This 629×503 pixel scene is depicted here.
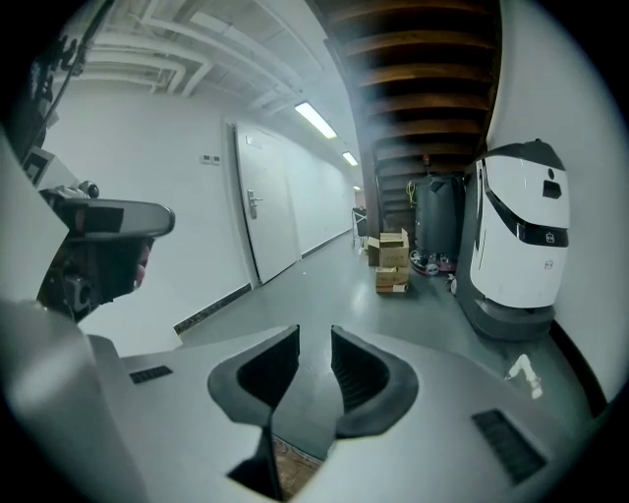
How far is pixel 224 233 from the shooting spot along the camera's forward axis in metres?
1.357

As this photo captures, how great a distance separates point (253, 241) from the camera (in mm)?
1642

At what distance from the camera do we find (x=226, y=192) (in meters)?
1.347

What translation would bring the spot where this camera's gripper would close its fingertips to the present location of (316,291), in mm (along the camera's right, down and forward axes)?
(22, 355, 1403)

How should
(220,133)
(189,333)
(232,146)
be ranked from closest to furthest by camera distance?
(189,333) < (220,133) < (232,146)

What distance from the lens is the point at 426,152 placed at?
4.055 feet

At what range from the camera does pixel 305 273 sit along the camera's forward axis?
6.638ft

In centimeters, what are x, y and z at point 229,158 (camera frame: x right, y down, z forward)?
(-94.3, -102.8, 132.2)

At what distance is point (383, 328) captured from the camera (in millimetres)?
875

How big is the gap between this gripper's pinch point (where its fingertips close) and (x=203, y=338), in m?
1.305

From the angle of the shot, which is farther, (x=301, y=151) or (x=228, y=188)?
(x=301, y=151)

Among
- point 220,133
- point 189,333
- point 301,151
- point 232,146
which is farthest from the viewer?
point 301,151

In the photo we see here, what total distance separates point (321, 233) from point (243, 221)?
2.129 meters

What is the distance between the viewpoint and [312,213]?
2.997 m

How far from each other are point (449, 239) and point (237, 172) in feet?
8.021

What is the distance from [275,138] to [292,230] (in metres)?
1.495

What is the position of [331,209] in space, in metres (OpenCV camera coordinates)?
(0.452, -1.190, 4.010)

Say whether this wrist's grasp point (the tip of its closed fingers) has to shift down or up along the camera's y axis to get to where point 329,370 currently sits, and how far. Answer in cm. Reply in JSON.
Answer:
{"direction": "down", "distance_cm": 56.2}

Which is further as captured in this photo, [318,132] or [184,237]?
[318,132]

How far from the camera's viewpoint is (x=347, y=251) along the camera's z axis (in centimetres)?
296.6

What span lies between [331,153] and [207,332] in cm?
502.5

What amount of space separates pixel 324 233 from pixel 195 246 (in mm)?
2839

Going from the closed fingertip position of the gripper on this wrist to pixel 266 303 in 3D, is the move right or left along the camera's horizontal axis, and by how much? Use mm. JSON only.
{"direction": "left", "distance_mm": 474}

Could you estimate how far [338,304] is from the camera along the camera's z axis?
1.243 m

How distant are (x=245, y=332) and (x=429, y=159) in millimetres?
2387

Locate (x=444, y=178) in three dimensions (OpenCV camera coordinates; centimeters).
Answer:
(131.6, -75.5, 112.1)

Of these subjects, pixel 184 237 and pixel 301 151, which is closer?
pixel 184 237
